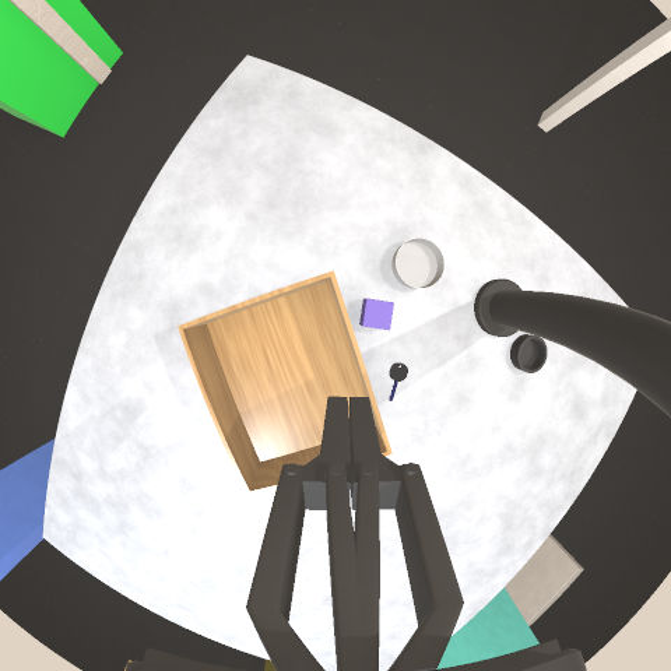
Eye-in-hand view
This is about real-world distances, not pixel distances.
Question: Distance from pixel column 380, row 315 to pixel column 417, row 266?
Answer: about 10 cm

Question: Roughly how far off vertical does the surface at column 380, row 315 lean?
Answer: about 90 deg

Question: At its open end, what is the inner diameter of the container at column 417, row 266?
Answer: about 7 cm

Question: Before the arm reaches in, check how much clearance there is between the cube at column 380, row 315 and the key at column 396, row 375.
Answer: about 5 cm

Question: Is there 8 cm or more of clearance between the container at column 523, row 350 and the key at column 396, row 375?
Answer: yep

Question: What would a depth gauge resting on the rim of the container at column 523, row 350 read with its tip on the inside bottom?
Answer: about 2 cm

